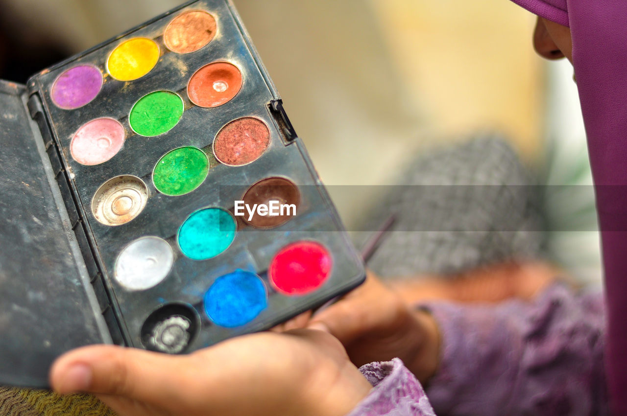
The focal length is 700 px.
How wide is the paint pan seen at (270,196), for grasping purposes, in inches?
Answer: 1.0 inches.
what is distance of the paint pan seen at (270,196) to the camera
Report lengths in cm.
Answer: 28.8 centimetres.
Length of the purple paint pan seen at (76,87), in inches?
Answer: 1.0 inches.
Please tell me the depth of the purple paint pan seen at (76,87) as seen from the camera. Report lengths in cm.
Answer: 31.9 centimetres.
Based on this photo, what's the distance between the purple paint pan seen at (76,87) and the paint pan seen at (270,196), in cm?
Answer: 10.7 centimetres.
